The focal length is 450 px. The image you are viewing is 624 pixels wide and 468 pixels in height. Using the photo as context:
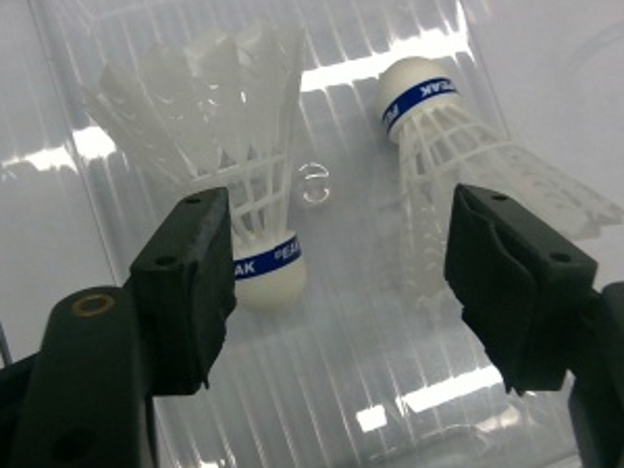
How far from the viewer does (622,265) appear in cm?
17.3

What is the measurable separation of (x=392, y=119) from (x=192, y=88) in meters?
0.064

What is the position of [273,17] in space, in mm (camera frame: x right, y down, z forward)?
(-14, -81, 169)

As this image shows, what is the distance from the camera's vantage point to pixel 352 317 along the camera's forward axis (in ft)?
0.529

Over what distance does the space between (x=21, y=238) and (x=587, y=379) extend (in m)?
0.168

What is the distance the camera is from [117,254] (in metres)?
0.157

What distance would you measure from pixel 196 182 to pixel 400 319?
0.089m

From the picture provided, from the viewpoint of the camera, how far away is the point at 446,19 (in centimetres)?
17.6

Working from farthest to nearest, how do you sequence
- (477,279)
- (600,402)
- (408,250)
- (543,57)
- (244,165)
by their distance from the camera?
(543,57) → (408,250) → (244,165) → (477,279) → (600,402)

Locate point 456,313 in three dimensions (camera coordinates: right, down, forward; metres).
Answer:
(0.053, 0.029, 0.165)

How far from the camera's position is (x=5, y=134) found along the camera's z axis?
0.515 ft

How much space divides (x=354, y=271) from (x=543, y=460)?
9.8cm

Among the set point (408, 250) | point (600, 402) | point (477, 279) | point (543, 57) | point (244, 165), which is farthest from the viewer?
point (543, 57)

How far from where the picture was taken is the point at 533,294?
0.075 meters

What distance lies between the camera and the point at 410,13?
0.174m

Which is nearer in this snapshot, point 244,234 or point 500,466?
point 244,234

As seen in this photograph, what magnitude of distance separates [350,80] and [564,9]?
0.306 feet

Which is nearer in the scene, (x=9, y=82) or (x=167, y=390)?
(x=167, y=390)

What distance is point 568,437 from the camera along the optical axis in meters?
0.164

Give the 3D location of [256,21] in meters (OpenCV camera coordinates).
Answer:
(-0.020, -0.079, 0.168)

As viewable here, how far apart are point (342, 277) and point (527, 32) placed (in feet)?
0.400

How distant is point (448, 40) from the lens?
17.5 centimetres

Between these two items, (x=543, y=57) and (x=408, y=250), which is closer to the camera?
(x=408, y=250)
